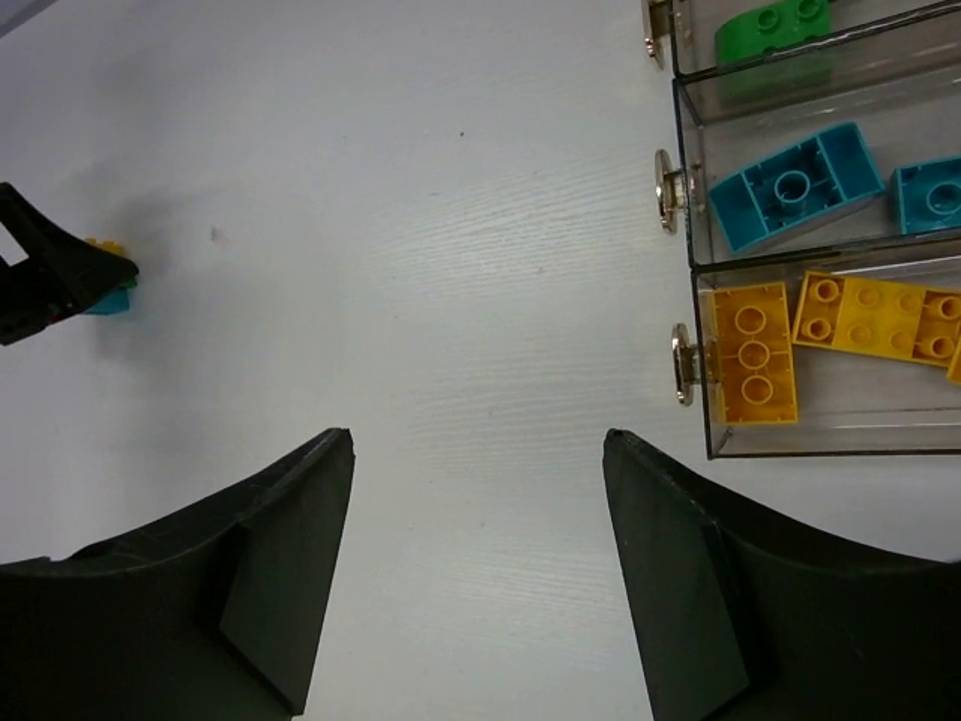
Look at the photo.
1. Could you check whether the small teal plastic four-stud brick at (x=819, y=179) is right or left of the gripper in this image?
right
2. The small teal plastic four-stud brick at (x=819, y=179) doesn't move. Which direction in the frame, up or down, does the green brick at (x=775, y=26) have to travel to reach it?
down
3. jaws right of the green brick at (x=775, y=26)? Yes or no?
No.
